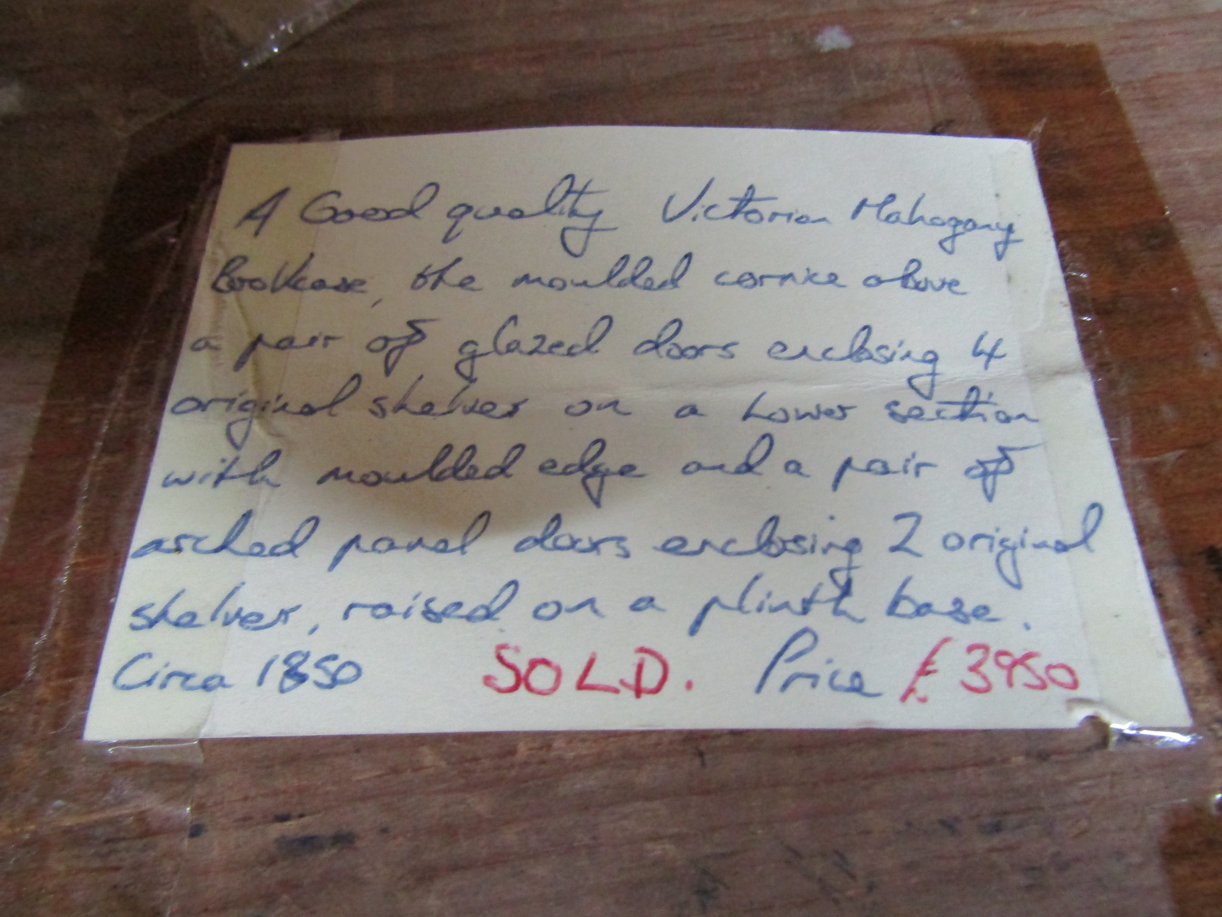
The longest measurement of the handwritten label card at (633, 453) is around 12.5 cm.
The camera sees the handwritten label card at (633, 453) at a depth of 11.8 cm.
